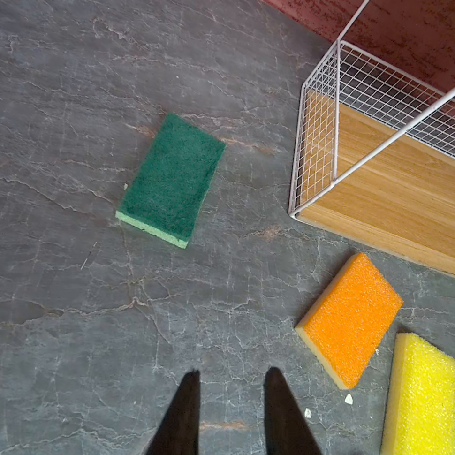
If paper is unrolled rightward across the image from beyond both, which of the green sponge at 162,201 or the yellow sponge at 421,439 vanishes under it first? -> the green sponge
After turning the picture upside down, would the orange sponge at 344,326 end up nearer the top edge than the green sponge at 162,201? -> yes
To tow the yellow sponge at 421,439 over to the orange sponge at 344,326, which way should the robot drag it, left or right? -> left
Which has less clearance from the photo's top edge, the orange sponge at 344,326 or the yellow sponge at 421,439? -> the orange sponge
